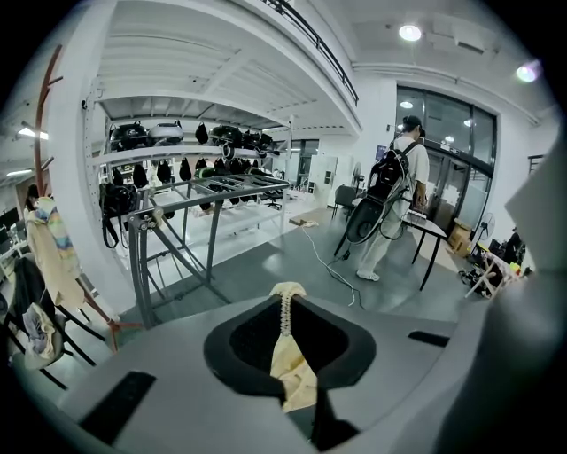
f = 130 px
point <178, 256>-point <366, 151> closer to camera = Point <178, 256>.
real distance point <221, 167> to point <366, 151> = 4.24m.
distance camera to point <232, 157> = 1.08m.
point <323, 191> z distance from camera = 4.35m.
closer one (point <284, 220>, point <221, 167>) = Point <221, 167>.
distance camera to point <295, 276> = 1.35m.
